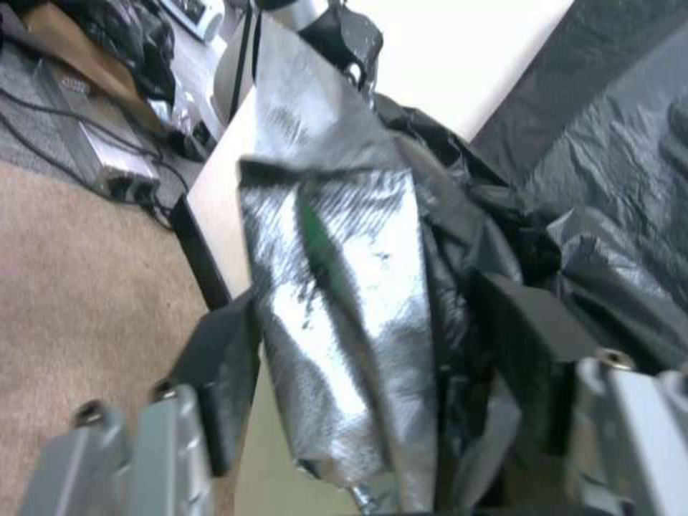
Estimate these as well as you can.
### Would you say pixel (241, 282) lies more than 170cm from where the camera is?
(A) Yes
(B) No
(B)

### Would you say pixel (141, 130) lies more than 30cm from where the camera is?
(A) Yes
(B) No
(A)

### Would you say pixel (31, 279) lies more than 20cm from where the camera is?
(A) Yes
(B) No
(A)

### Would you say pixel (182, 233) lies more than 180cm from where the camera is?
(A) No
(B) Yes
(A)

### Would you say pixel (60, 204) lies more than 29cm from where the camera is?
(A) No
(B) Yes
(B)

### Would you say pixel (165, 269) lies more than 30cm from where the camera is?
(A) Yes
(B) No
(A)

